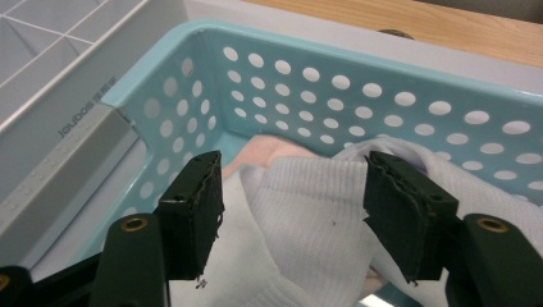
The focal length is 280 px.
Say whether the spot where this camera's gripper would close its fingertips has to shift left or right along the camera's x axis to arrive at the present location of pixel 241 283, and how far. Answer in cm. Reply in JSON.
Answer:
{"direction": "left", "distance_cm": 2.1}

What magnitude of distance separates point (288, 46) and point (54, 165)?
4.21 inches

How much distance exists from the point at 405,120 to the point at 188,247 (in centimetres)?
11.5

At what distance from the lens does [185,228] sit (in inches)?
2.75

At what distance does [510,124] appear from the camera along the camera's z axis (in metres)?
0.115

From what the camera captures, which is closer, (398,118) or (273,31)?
(398,118)

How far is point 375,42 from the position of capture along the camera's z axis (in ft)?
0.829

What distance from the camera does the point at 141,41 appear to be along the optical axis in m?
0.170

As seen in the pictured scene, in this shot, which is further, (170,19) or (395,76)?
(170,19)

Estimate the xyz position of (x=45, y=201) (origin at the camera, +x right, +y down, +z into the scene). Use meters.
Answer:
(-0.080, 0.017, 0.099)

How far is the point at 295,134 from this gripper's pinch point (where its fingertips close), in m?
0.071

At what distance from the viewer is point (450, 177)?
11.6 cm

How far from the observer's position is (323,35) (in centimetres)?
26.1

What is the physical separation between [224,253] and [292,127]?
8.8 cm

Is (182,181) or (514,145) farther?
(514,145)

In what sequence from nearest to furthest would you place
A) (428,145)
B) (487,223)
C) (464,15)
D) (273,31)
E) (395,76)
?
(487,223)
(395,76)
(428,145)
(273,31)
(464,15)

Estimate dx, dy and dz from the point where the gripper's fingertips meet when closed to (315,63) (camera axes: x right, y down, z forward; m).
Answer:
(0.012, -0.051, 0.018)

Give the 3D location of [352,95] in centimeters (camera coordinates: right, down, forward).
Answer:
(4.1, -2.9, 13.6)

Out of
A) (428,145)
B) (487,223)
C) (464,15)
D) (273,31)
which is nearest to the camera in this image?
(487,223)

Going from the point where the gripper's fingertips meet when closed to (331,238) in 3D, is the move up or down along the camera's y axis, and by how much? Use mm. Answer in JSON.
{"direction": "down", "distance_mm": 30}

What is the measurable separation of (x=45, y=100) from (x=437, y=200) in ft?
0.537

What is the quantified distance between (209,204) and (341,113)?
3.70 inches

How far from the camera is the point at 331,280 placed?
0.397 ft

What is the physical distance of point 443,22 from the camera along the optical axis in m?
0.289

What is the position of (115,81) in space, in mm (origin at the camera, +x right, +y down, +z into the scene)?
(-91, -43, 163)

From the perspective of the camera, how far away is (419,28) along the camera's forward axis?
0.285 metres

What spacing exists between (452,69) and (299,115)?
16.0cm
